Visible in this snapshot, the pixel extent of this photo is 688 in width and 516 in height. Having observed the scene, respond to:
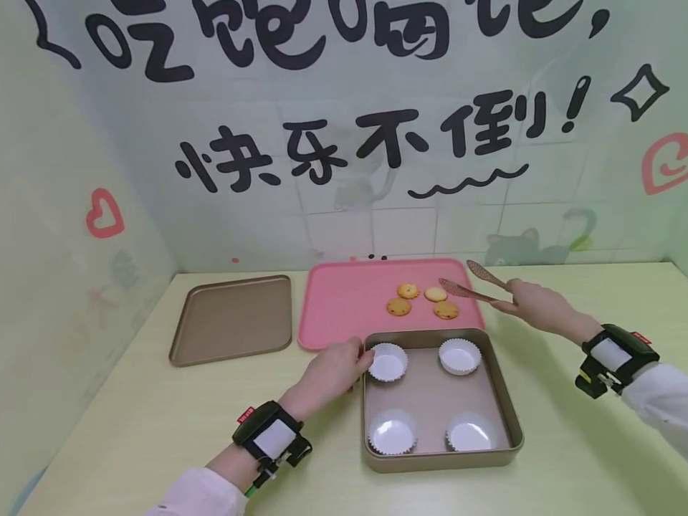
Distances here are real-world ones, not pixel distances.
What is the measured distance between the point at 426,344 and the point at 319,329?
0.180 metres

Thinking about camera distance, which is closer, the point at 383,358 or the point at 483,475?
the point at 483,475

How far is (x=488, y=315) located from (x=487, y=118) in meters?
0.351

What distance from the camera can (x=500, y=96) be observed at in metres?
0.483

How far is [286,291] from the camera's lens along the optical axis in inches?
27.28

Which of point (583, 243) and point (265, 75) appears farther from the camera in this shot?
point (583, 243)

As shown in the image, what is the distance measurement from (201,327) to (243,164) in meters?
0.305

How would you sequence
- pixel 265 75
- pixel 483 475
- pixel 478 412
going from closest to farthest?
1. pixel 483 475
2. pixel 478 412
3. pixel 265 75

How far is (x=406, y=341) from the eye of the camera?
0.548 metres

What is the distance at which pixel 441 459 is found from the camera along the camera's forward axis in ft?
1.315

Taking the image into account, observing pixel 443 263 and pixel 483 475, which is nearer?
pixel 483 475

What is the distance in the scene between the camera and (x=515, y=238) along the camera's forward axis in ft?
2.167

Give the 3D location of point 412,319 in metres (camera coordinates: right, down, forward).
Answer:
(0.117, 0.117, 0.593)

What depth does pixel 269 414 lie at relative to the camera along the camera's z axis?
1.233 feet

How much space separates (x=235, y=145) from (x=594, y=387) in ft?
2.007

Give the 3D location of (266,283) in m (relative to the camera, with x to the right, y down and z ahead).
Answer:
(-0.147, 0.054, 0.707)

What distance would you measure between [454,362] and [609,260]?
45.1 centimetres

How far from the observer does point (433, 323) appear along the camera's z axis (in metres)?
0.581

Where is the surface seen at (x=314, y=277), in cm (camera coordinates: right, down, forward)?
(-5.6, 4.2, 71.3)

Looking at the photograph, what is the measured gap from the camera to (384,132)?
1.774 ft

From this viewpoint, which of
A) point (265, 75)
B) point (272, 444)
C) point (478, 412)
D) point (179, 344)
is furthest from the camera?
point (179, 344)

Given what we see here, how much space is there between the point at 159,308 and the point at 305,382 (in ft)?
1.268

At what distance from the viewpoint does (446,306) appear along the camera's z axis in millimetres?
613
